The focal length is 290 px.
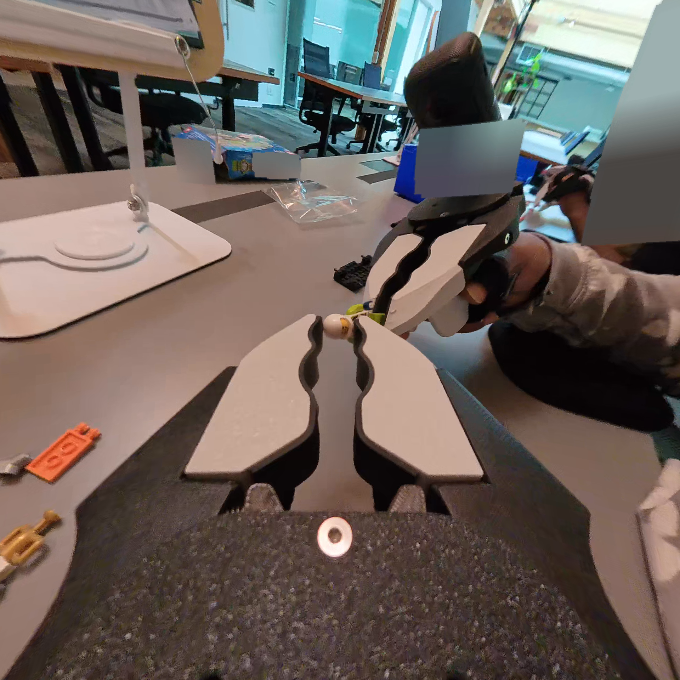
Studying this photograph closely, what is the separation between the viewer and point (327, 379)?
24.4cm

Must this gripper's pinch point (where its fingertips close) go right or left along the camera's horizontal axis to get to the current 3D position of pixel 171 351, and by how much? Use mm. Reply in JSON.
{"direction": "left", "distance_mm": 134}

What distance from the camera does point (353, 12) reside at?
474.2cm

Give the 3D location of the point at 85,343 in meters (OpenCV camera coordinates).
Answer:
(-0.193, 0.002, 0.216)

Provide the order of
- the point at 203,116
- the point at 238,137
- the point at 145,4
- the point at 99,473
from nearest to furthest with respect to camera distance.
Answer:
the point at 99,473 < the point at 145,4 < the point at 238,137 < the point at 203,116

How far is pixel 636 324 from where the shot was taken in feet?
0.84

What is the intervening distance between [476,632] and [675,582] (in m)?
0.25

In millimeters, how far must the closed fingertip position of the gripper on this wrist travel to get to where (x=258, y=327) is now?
147

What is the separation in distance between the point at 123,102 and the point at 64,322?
0.21 metres

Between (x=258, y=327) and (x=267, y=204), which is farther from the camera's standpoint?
(x=267, y=204)

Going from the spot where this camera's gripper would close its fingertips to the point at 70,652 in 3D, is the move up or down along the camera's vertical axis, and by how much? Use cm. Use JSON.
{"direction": "down", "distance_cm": 5.0}

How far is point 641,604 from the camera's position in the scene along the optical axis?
174 millimetres

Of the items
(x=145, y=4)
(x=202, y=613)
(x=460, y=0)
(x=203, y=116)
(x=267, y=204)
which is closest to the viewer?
(x=202, y=613)

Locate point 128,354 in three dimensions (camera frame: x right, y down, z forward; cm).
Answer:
(-16.1, 1.1, 21.7)

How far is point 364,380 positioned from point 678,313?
0.34 m

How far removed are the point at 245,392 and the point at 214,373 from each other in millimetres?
157

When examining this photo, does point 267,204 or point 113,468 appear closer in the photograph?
point 113,468

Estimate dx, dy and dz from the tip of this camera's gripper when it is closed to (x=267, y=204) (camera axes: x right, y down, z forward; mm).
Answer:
(-120, -219, 335)

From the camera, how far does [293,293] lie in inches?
12.61

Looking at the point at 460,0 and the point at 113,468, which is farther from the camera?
the point at 460,0

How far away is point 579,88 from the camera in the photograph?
4636 millimetres

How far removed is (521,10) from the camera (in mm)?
4418

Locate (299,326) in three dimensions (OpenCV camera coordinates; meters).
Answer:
(-0.016, -0.005, 0.115)

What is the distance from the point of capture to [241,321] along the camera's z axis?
270 mm

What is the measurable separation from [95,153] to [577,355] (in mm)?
1688

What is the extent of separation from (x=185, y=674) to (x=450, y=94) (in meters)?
0.25

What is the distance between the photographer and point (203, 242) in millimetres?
345
